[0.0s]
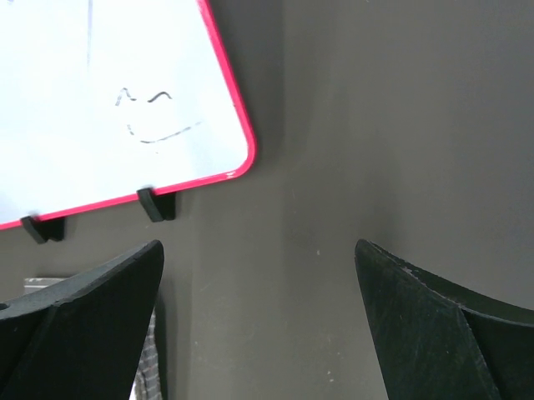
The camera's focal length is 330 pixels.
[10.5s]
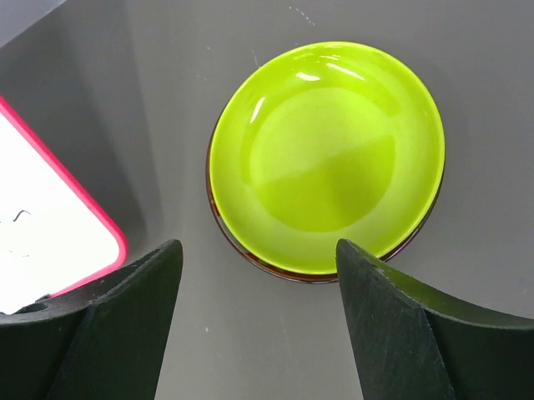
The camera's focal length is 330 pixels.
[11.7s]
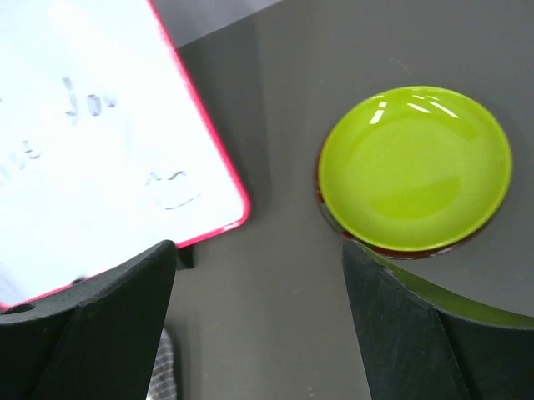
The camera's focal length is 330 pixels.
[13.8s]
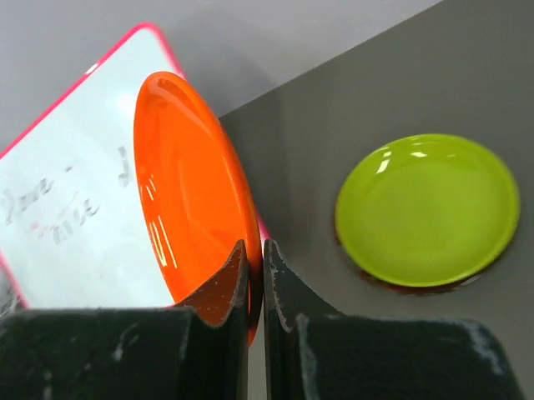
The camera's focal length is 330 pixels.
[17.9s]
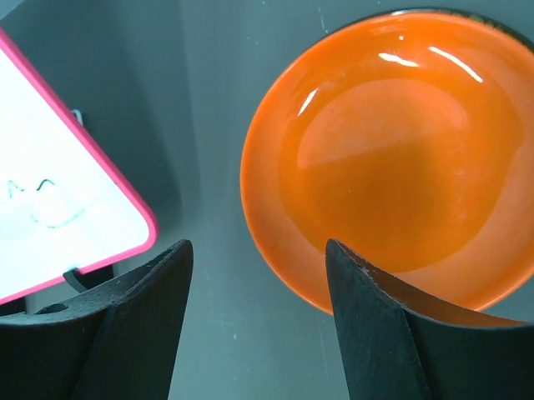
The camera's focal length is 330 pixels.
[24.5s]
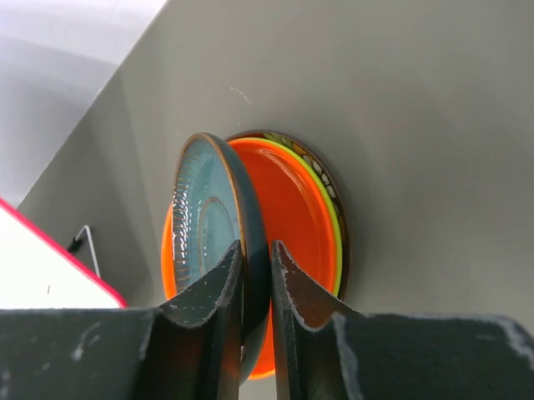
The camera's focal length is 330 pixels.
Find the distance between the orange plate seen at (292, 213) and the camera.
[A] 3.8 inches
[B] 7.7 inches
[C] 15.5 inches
[B] 7.7 inches
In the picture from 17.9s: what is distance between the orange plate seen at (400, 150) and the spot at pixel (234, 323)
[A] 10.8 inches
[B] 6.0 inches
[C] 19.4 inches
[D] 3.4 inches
[B] 6.0 inches
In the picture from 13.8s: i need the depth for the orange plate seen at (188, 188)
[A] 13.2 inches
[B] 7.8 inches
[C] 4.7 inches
[B] 7.8 inches
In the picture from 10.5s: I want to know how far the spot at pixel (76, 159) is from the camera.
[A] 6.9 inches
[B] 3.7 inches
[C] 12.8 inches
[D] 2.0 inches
[C] 12.8 inches
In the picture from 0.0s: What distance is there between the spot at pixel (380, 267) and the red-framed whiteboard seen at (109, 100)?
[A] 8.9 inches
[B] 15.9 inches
[A] 8.9 inches
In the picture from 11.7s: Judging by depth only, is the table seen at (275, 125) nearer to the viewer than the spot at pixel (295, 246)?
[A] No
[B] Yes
[A] No
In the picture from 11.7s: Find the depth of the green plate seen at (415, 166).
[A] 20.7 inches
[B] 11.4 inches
[B] 11.4 inches
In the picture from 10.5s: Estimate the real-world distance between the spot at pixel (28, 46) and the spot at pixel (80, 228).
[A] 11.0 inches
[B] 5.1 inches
[A] 11.0 inches
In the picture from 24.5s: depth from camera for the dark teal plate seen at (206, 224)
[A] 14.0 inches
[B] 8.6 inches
[B] 8.6 inches
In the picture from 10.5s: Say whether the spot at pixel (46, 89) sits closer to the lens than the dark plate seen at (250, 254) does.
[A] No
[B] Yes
[A] No
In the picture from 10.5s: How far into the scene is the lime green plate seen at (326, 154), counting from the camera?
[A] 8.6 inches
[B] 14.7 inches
[A] 8.6 inches
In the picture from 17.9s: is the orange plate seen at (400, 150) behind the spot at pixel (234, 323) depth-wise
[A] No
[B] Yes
[A] No
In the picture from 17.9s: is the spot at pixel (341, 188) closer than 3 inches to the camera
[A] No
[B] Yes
[A] No
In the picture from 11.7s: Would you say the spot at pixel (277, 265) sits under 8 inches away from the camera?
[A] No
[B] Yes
[A] No
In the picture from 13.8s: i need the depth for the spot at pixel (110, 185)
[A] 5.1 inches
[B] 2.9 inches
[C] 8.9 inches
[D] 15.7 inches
[D] 15.7 inches
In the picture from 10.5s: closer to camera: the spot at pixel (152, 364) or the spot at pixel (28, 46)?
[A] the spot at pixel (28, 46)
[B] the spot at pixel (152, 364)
[B] the spot at pixel (152, 364)
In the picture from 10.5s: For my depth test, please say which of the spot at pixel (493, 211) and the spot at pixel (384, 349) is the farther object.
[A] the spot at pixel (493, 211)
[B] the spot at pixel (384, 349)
[A] the spot at pixel (493, 211)
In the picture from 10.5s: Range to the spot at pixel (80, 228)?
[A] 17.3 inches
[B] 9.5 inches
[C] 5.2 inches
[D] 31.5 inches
[B] 9.5 inches
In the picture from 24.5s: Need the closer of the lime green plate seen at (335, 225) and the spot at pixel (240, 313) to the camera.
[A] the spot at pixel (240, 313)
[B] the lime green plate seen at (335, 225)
[A] the spot at pixel (240, 313)
